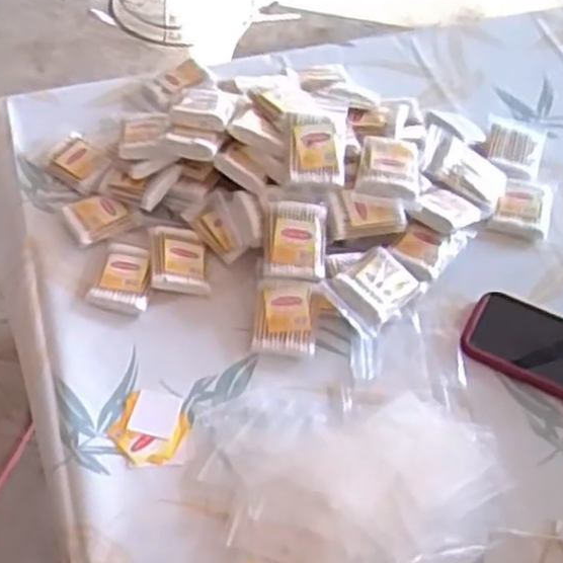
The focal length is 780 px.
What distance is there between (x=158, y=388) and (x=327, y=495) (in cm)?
18.0

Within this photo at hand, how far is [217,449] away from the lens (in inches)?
24.91

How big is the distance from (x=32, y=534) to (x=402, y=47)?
830 millimetres

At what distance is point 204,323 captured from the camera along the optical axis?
729 mm

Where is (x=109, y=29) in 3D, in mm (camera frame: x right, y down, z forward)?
(-414, -603, 1875)

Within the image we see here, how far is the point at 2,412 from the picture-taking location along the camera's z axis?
1182 mm

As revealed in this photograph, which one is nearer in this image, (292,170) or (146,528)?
(146,528)

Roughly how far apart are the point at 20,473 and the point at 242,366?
59.0cm

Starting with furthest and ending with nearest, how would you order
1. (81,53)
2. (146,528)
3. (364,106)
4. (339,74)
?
(81,53) → (339,74) → (364,106) → (146,528)

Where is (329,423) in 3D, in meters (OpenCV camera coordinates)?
(0.040, 0.120, 0.653)

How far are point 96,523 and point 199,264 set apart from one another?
0.901 ft

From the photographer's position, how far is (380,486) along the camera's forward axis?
1.972ft

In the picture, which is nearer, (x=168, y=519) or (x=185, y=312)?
(x=168, y=519)

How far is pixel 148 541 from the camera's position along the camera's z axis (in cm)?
58.8

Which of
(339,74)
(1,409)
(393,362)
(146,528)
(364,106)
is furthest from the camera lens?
(1,409)

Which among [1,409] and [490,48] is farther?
[1,409]

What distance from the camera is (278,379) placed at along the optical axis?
0.70 m

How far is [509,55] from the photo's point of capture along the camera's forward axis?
3.523 ft

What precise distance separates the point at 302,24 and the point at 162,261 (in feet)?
4.48

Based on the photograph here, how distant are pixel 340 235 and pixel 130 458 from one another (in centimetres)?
29.4

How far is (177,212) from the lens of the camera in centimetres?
78.4

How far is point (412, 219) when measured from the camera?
2.602ft

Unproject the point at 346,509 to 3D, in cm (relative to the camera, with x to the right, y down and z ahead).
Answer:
(4.9, 17.4, 58.8)
